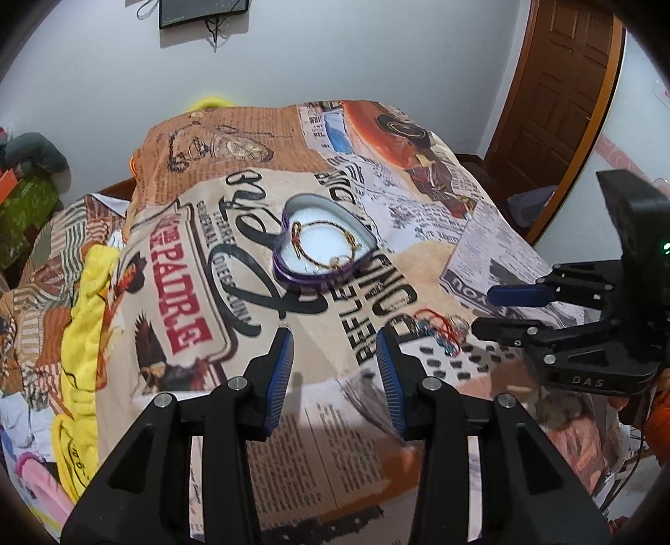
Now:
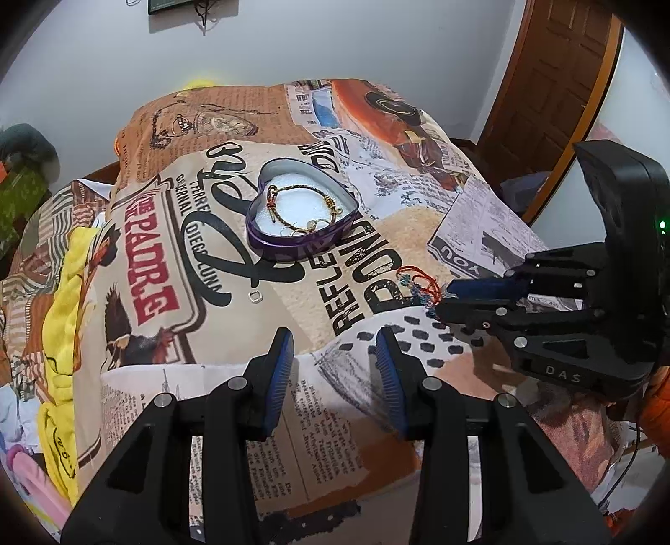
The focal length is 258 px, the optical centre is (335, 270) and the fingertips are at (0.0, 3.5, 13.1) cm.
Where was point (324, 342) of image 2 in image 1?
[349, 371]
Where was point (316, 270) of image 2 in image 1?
[338, 303]
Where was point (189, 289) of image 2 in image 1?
[220, 321]
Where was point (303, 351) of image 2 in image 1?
[329, 377]
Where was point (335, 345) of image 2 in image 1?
[359, 373]
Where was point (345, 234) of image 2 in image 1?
[363, 267]
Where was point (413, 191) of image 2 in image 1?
[425, 224]
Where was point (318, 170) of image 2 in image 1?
[337, 205]
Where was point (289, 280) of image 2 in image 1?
[313, 312]
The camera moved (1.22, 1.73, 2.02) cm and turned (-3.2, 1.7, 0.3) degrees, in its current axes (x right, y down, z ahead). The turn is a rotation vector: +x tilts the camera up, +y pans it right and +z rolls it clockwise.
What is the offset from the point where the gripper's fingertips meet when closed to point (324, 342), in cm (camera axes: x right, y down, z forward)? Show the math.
Match in image 1: (349, 371)
Lens distortion: small
Corrected for the turn = (349, 371) rotated by (3.2, -1.7, -0.3) degrees = (342, 355)
Shift in x = 342 - 324 = 18 px
Pixels from centre = 342 - 335 = 7 px
Depth = (focal length * move right - pixels from centre * move ahead) / shift = (258 * 1.22 - 7 * 2.02) / 18 = (314.76 - 14.14) / 18 = 300.62 / 18 = 16.7 cm
Right of the camera = (x - centre x) * depth / focal length = (324 - 335) * 16.7 / 258 = -0.7 cm
Down from the camera = (y - centre y) * depth / focal length = (342 - 270) * 16.7 / 258 = 4.7 cm
Offset = (right, down, depth) - fingertips = (-0.7, 4.7, 16.7) - (0.0, 3.5, 13.1) = (-0.7, 1.2, 3.6) cm
If I closed now, would that point be between the fingertips? no
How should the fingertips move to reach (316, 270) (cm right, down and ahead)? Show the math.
Match in image 1: (338, 303)
Lens distortion: small
Corrected for the turn = (338, 303) rotated by (3.2, -1.7, -0.3) degrees = (330, 288)
Shift in y = 288 - 270 = 18 px
Pixels from centre = 288 - 270 = 18 px
Depth = (focal length * move down - pixels from centre * move ahead) / shift = (258 * 1.73 - 18 * 2.02) / 18 = (446.34 - 36.36) / 18 = 409.98 / 18 = 22.8 cm
Right of the camera = (x - centre x) * depth / focal length = (316 - 335) * 22.8 / 258 = -1.7 cm
Down from the camera = (y - centre y) * depth / focal length = (270 - 270) * 22.8 / 258 = 0.0 cm
Offset = (right, down, depth) - fingertips = (-1.7, 0.0, 22.8) - (0.0, 3.5, 13.1) = (-1.7, -3.5, 9.7) cm
If I closed now, would that point be between the fingertips? no
